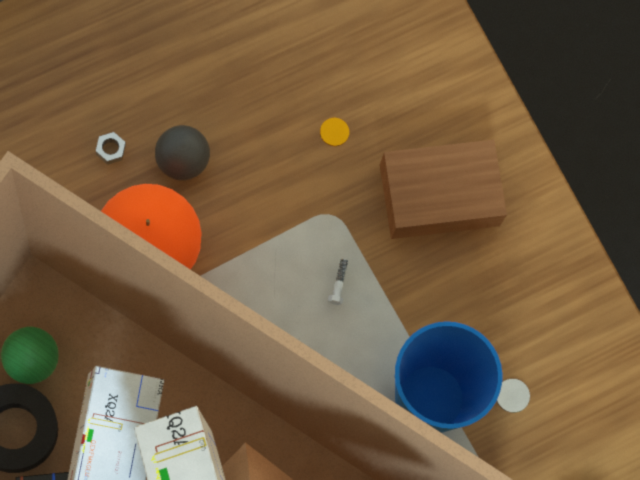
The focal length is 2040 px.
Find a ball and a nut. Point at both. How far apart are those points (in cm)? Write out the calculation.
Ball: at (29, 355), depth ≈ 139.8 cm
Nut: at (108, 139), depth ≈ 147.9 cm
Gap across the image ≈ 15.9 cm
Depth gap = 147.9 - 139.8 = 8.1 cm
Total distance = √(gap across the image² + depth gap²) = √(15.9² + 8.1²) = 17.8 cm
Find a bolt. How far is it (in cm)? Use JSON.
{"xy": [338, 284], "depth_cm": 146.4}
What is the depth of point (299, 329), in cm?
146.1
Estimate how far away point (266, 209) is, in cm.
148.3
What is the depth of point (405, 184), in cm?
146.3
